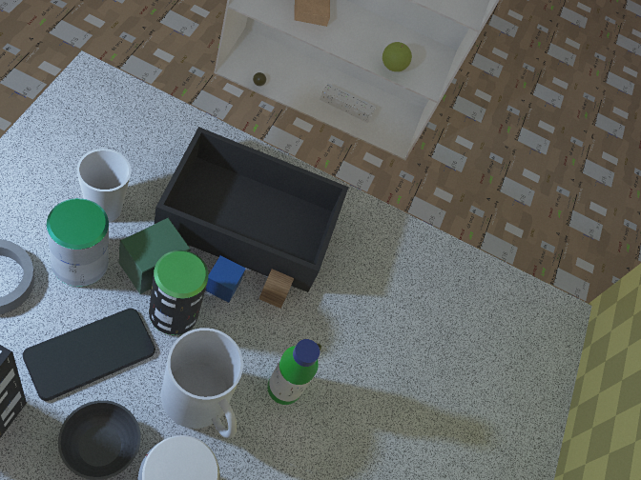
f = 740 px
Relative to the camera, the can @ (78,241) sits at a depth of 35.1 in.
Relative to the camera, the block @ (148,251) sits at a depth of 37.7 in.
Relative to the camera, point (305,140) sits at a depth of 89.2 in.
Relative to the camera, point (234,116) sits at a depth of 88.3 in.
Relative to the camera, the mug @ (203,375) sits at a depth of 37.6 in.
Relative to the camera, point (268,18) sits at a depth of 82.5 in.
